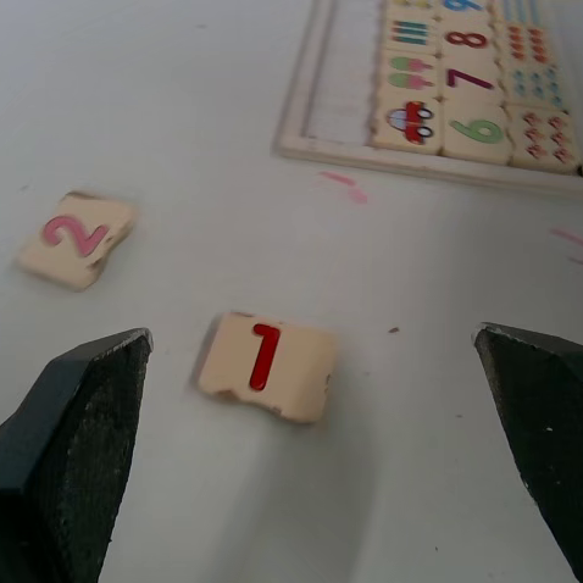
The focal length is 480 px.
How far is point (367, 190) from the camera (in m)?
0.185
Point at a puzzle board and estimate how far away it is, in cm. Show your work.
Pixel: (455, 90)
Opposite edges: (299, 61), (582, 103)
Size in pixels = √((582 − 299)² + (103 − 61)²) = 286 px
Real size ≈ 13.2 cm
Distance = focal length × real size ÷ size in pixels = 480 × 13.2 ÷ 286 = 22.2 cm
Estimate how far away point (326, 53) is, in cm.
23.6
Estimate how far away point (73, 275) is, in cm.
15.6
